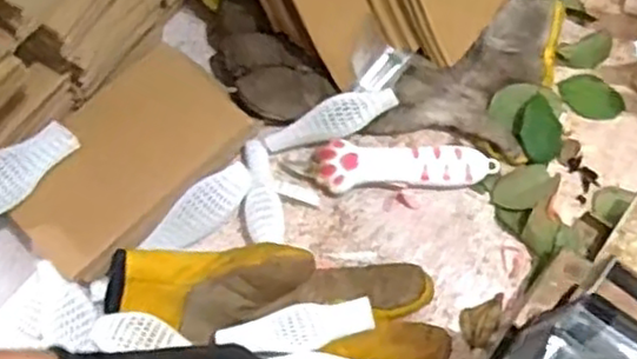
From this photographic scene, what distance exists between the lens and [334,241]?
1.635ft

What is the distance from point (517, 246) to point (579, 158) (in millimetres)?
78

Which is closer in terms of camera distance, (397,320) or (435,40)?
(397,320)

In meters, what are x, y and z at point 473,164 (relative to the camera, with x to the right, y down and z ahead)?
(0.102, -0.010, 0.499)

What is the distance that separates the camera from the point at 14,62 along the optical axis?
0.415 m

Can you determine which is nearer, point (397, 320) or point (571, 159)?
point (397, 320)

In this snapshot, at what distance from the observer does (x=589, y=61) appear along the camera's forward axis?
53.6cm

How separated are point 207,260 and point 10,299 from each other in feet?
0.427

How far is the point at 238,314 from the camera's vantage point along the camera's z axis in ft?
1.471

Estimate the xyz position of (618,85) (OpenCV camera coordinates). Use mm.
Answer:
(211, -66, 536)

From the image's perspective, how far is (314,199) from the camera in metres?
0.501

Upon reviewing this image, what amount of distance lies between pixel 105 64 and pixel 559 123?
305 millimetres

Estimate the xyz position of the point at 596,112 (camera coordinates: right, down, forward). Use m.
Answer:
(0.194, -0.047, 0.531)

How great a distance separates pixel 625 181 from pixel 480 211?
0.102 m

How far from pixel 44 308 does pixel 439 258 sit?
245mm

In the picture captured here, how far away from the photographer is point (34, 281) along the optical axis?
18.59 inches

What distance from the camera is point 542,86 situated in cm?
52.2

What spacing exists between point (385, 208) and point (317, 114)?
0.076 m

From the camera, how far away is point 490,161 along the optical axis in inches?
19.82

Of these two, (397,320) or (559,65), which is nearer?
(397,320)

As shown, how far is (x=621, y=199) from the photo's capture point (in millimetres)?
503
